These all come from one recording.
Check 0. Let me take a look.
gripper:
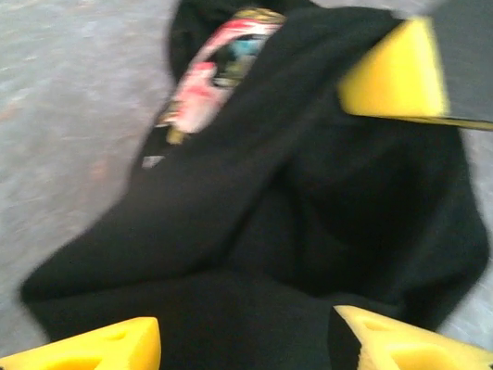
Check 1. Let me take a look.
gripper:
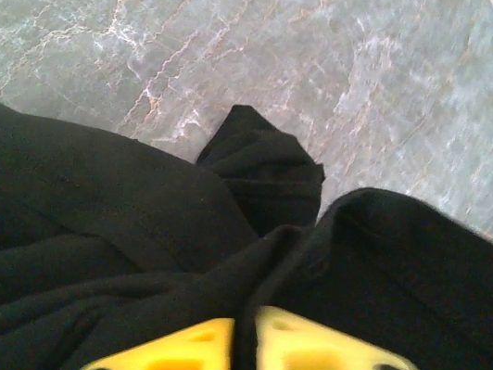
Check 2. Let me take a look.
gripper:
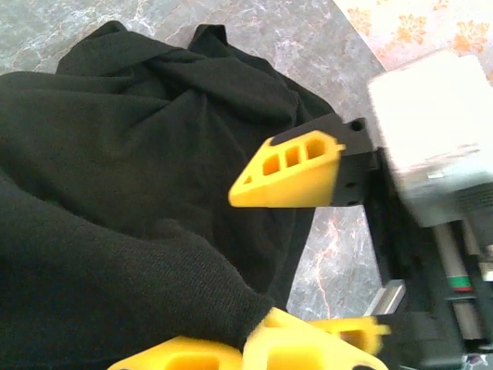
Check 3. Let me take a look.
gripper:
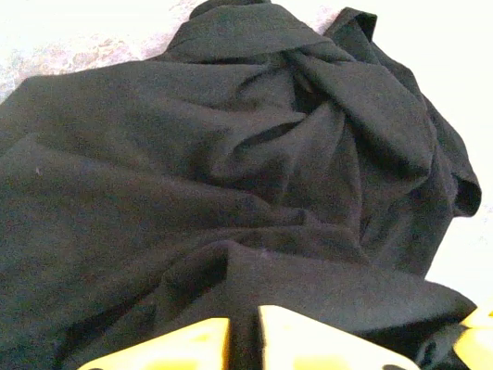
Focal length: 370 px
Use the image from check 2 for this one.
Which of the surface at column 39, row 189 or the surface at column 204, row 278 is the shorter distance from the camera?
surface at column 204, row 278

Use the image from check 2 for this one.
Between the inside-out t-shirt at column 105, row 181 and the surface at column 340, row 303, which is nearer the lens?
inside-out t-shirt at column 105, row 181

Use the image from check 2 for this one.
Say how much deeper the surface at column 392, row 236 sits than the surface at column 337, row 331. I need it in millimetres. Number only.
46

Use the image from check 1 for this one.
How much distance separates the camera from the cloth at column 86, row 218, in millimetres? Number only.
166

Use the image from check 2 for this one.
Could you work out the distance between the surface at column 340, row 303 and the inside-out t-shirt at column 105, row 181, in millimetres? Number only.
271

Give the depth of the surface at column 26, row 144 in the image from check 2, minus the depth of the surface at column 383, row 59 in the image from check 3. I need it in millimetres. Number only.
-108

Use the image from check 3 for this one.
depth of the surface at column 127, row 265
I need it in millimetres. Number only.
175

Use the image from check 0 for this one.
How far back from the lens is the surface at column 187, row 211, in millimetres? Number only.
133

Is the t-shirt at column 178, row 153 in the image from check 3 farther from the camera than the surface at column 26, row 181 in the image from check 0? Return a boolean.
false

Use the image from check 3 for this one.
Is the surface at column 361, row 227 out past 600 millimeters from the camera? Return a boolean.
false

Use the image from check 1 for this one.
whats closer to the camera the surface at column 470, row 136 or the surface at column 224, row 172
surface at column 224, row 172

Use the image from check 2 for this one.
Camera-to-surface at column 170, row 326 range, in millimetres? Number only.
75

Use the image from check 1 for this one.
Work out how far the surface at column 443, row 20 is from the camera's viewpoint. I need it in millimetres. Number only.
347

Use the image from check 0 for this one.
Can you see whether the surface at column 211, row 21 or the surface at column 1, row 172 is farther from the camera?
surface at column 211, row 21

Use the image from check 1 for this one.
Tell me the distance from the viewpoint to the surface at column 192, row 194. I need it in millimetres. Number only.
180

